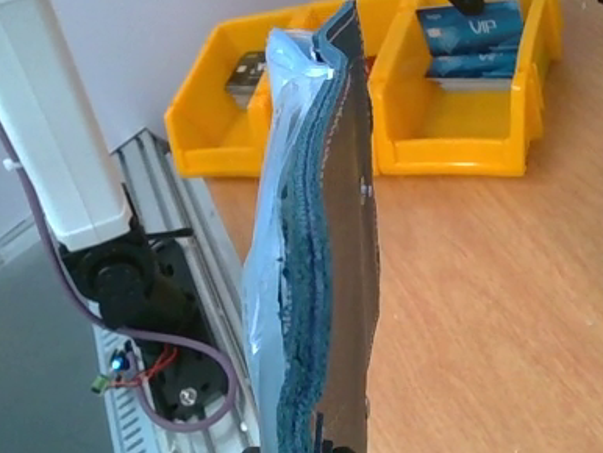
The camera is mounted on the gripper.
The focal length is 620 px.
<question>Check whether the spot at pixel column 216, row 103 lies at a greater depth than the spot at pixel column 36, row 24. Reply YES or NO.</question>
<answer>YES.</answer>
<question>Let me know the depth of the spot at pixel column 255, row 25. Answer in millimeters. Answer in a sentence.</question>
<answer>The spot at pixel column 255, row 25 lies at roughly 678 millimetres from the camera.</answer>
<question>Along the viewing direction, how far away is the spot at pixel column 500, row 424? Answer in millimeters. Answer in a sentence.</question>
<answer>The spot at pixel column 500, row 424 has a depth from the camera of 389 millimetres.</answer>
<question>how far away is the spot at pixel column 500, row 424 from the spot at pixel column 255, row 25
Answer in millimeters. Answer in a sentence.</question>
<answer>The distance from the spot at pixel column 255, row 25 to the spot at pixel column 500, row 424 is 483 millimetres.</answer>
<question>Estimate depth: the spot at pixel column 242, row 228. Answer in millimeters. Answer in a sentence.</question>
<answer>From the viewpoint of this photo, the spot at pixel column 242, row 228 is 606 millimetres away.</answer>
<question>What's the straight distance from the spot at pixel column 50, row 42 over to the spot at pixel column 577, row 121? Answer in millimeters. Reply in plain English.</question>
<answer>Straight-line distance, the spot at pixel column 50, row 42 to the spot at pixel column 577, row 121: 392 millimetres.</answer>
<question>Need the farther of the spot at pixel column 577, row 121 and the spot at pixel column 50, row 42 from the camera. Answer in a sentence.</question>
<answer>Comparing the spot at pixel column 577, row 121 with the spot at pixel column 50, row 42, the object at greater depth is the spot at pixel column 577, row 121.</answer>
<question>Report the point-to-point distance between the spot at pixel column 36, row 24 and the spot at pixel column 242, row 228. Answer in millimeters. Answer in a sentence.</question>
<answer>The spot at pixel column 242, row 228 lies at a distance from the spot at pixel column 36, row 24 of about 291 millimetres.</answer>
